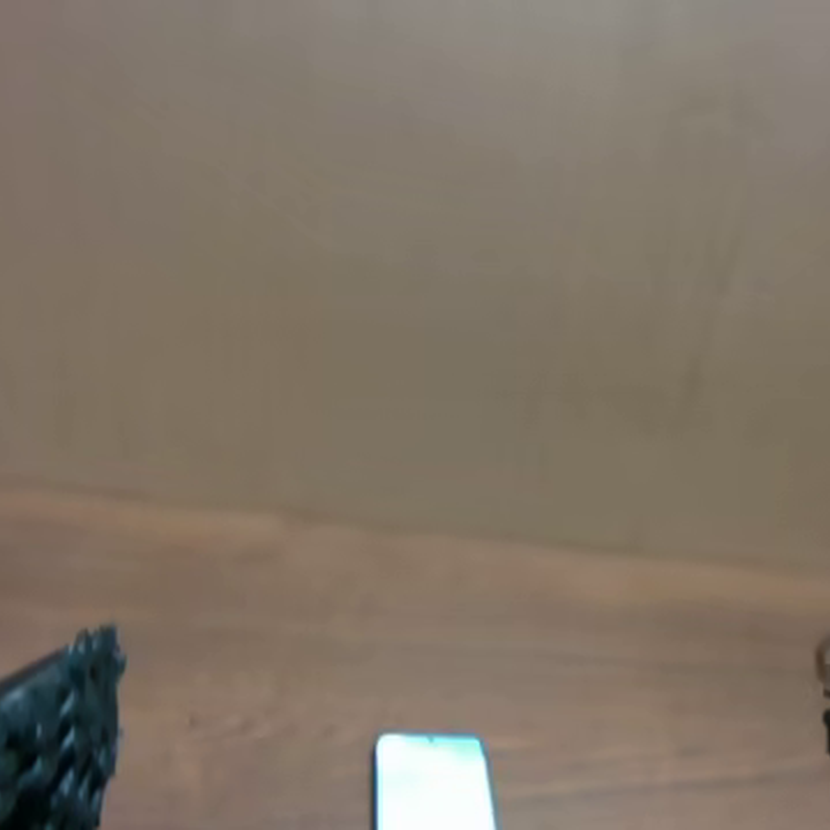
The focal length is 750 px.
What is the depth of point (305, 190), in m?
0.625
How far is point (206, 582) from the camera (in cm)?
62.3
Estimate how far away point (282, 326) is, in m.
0.667
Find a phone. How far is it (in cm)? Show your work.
Pixel: (429, 785)
Opposite edges: (376, 781), (487, 781)
Size in pixels = 487 - 376 = 111 px
Actual size ~ 7.2 cm
Depth = focal length * actual size / size in pixels = 750 * 7.2 / 111 = 48.6 cm
